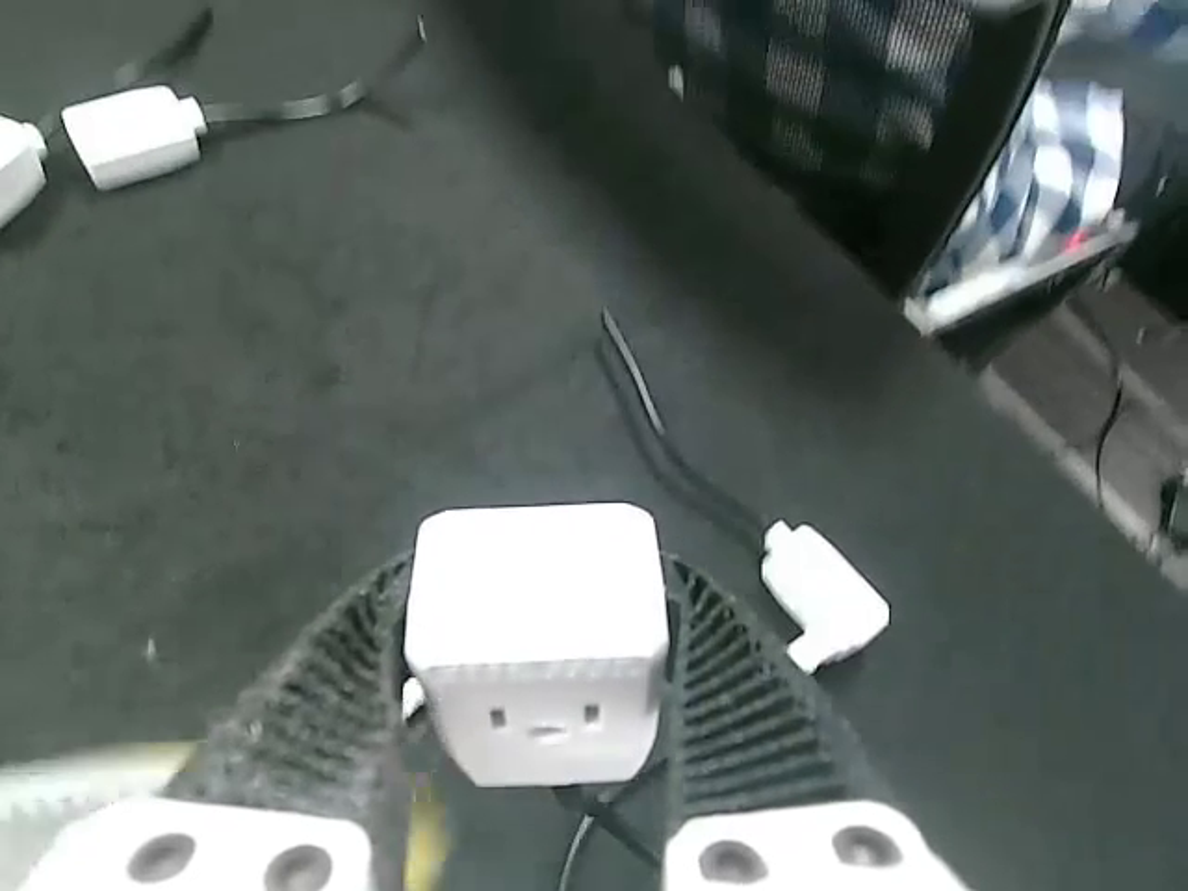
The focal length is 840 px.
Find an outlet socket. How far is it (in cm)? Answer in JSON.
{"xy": [541, 650], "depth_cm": 10.7}
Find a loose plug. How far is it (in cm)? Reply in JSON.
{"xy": [826, 598], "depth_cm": 35.1}
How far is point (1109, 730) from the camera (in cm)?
37.4
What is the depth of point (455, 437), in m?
0.373
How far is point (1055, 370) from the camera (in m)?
1.333
